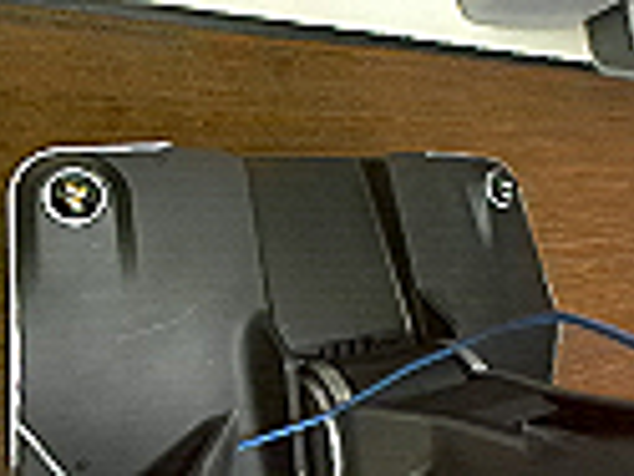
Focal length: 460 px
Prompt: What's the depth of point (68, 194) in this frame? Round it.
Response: 41 cm.

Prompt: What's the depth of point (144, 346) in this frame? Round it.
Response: 42 cm.

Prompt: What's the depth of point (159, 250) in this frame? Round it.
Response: 44 cm.

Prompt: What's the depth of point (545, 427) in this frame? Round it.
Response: 26 cm.

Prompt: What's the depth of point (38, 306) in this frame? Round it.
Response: 39 cm.

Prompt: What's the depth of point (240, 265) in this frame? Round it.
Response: 47 cm.

